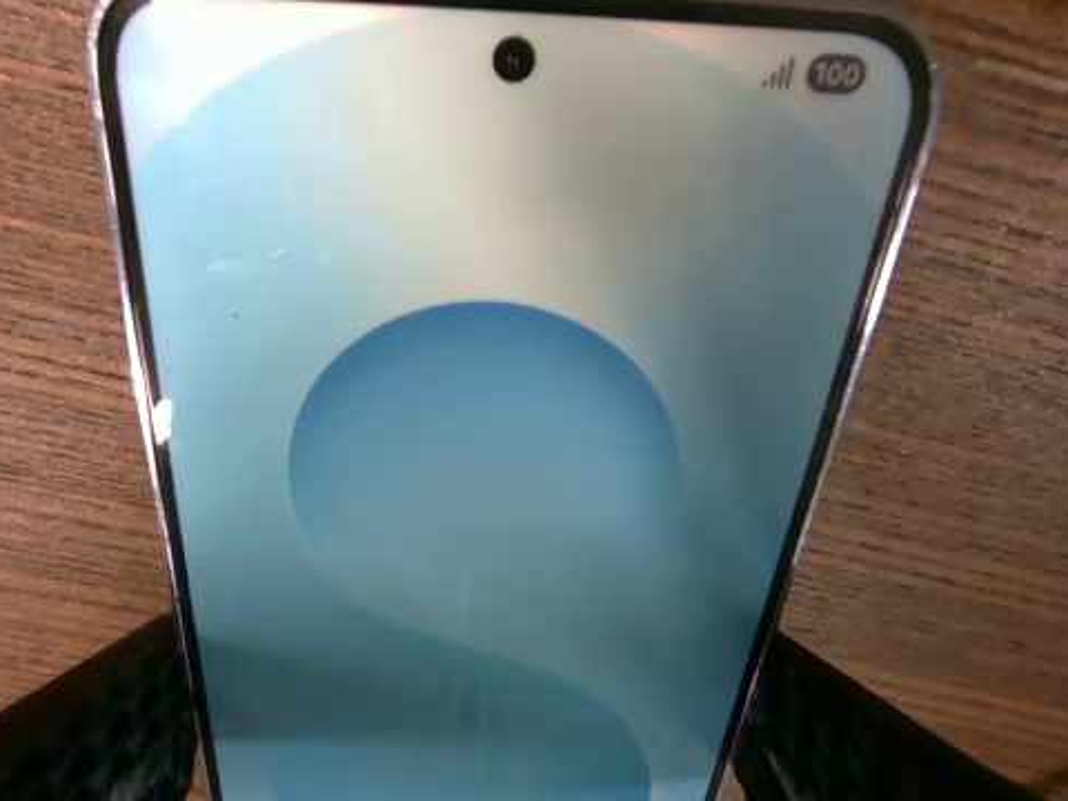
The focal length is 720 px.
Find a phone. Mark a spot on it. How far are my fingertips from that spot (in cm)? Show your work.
Where the fingertips would meet: pixel (468, 658), depth ~ 9.5 cm
Phone: pixel (510, 223), depth ~ 6.7 cm
Forward = object depth - fingertip depth = 6.7 - 9.5 = -2.8 cm
Right of the fingertips ~ 0.4 cm
Down from the fingertips ~ -5.0 cm
Distance = sqrt(forward**2 + right**2 + down**2) = sqrt((-2.8)**2 + 0.4**2 + (-5.0)**2) = 5.7 cm
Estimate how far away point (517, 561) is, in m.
0.083
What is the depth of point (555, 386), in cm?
7.4
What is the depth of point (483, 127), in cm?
6.4
